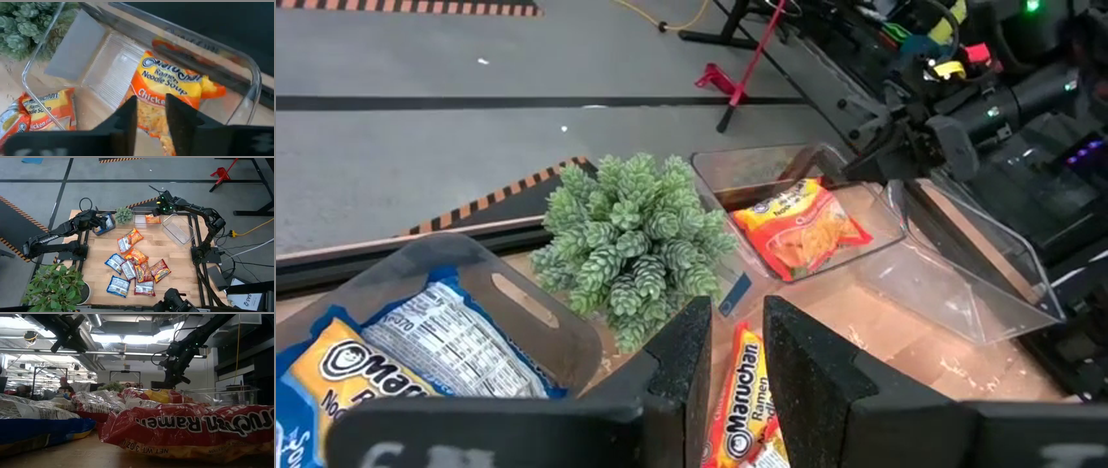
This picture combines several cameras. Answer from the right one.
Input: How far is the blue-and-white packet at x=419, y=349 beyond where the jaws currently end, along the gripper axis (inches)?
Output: About 4.5 in
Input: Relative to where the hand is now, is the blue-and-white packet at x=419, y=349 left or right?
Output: Left
